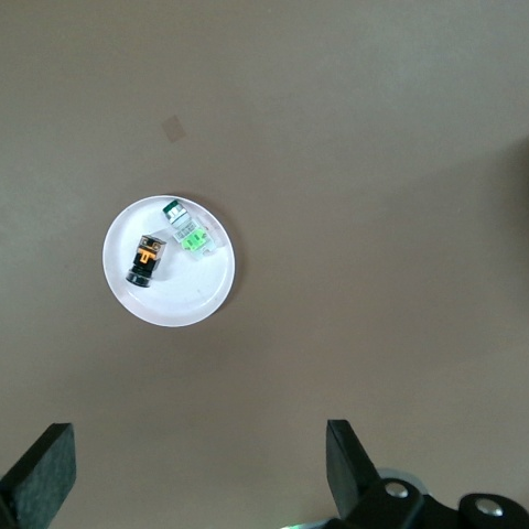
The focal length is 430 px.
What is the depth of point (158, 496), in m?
0.709
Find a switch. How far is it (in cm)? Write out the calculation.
Position in the image: (146, 259)
Endpoints: (137, 286), (154, 238)
Apparent span = √((154 − 137)² + (286 − 238)²) = 51 px
Actual span ≈ 7.0 cm
Depth = focal length × actual span ÷ apparent span = 430 × 7.0 ÷ 51 = 59.0 cm
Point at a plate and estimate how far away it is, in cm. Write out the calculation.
Position in the image: (173, 303)
Endpoints: (103, 261), (235, 261)
Apparent span = 235 − 103 = 132 px
Actual span ≈ 18.6 cm
Depth = focal length × actual span ÷ apparent span = 430 × 18.6 ÷ 132 = 60.6 cm
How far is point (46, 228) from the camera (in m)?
0.614
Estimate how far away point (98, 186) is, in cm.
58.9
